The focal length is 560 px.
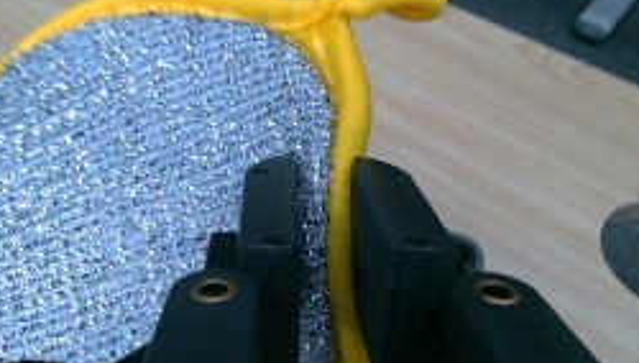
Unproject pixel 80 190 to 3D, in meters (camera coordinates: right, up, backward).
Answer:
(-0.050, -0.002, -0.113)

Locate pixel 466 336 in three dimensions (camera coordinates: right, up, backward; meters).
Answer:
(0.018, -0.019, -0.068)

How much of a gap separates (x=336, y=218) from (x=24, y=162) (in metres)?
0.070

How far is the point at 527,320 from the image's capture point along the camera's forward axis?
0.220ft

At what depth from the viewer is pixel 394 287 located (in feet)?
0.254

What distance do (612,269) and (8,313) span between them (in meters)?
0.230

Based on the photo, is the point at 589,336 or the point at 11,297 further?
the point at 589,336

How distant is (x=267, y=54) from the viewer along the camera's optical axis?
0.397ft

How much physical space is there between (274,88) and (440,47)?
0.690ft

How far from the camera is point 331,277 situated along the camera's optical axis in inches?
3.85

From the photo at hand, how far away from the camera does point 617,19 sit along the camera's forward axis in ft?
4.006

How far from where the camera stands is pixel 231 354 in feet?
0.196

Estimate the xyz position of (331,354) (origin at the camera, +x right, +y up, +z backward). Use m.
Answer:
(0.002, -0.030, -0.095)

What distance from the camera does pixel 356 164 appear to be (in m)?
0.105

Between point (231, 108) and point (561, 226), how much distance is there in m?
0.186

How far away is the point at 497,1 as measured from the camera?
1.301 meters

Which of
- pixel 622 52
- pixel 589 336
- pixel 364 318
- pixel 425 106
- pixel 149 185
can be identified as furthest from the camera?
pixel 622 52

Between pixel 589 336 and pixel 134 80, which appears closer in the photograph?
pixel 134 80

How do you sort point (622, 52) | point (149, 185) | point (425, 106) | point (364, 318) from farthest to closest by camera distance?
1. point (622, 52)
2. point (425, 106)
3. point (149, 185)
4. point (364, 318)

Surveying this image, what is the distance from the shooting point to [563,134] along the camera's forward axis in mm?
278

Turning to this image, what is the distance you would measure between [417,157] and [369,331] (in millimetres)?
189

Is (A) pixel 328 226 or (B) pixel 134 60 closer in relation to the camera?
(A) pixel 328 226
